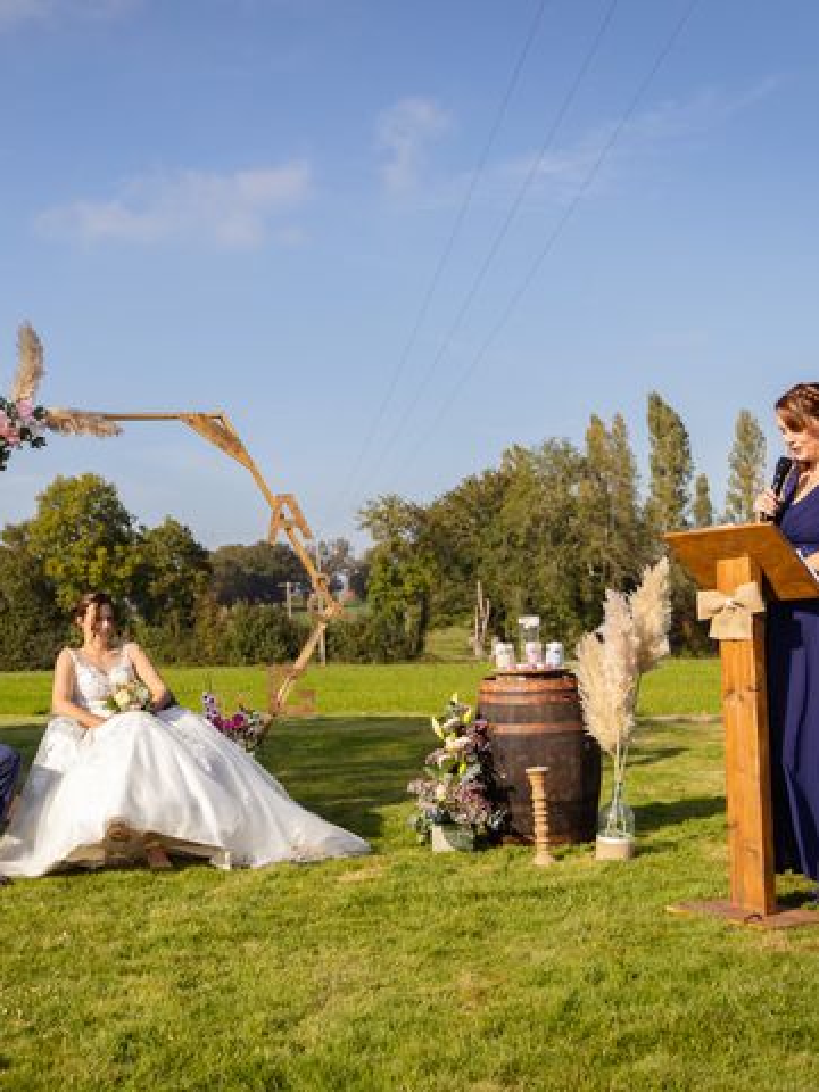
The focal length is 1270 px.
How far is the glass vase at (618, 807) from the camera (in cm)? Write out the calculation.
Edges: (622, 782), (615, 839)
Actual size ≈ 32.1 cm
Size in the image = √((622 − 615)² + (839 − 782)²) = 57 px
Depth = focal length × actual size / size in the image = 1270 × 32.1 / 57 = 715.2 cm
